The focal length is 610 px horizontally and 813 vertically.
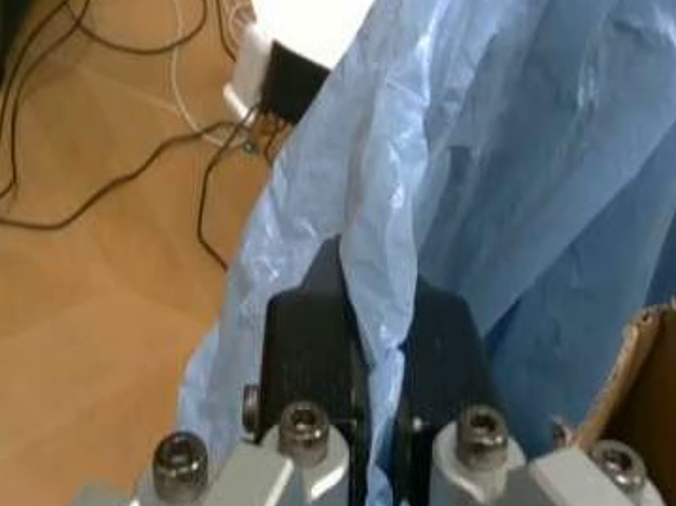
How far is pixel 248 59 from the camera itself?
1.305m

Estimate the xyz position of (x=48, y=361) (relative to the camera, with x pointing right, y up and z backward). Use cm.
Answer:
(-46.7, -13.1, -96.0)

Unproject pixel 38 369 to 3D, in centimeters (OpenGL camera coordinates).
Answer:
(-47.8, -13.9, -95.1)

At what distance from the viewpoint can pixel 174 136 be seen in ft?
4.230

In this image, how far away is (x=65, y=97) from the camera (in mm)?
1229

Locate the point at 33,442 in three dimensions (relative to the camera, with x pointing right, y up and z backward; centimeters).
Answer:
(-46.0, -21.5, -89.4)

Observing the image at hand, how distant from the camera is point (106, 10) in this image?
1.392m

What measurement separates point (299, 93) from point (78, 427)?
2.496 feet

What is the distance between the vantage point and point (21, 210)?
107.1 centimetres

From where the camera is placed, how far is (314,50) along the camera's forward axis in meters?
0.303

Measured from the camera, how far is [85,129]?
1211 millimetres

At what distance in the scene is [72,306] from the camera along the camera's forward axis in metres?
1.020

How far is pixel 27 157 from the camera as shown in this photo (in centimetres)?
112.9

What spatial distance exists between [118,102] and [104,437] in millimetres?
573

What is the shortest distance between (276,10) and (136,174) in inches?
38.44
